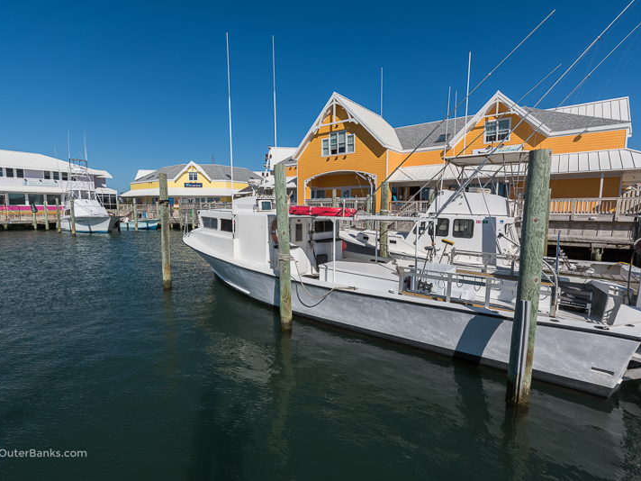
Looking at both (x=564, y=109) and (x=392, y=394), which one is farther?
(x=564, y=109)

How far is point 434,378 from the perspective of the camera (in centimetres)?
715

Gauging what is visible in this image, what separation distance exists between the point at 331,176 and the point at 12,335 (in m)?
23.5

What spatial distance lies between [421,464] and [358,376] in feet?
7.79

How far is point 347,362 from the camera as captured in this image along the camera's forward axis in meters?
7.78

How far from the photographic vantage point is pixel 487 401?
252 inches

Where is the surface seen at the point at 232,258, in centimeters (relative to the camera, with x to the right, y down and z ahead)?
(-307, 64, 1158)

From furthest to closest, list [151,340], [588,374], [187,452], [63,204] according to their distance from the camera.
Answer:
[63,204], [151,340], [588,374], [187,452]

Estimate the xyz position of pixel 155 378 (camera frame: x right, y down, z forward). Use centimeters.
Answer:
(-346, 289, 691)

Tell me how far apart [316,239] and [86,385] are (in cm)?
729

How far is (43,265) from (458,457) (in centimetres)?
2143

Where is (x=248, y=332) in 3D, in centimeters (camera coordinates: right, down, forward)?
(-206, 261, 943)

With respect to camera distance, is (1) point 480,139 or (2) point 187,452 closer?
(2) point 187,452

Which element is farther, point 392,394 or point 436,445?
point 392,394

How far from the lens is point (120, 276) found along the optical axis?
15554 millimetres

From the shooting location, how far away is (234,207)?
12.2 m

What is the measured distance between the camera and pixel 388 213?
18.1 meters

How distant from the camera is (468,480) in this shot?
185 inches

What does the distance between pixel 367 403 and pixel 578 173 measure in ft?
61.4

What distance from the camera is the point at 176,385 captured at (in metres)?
6.69

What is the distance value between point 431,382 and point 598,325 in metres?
3.18

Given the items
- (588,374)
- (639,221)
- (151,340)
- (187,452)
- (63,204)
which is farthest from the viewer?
(63,204)

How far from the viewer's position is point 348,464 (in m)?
4.94
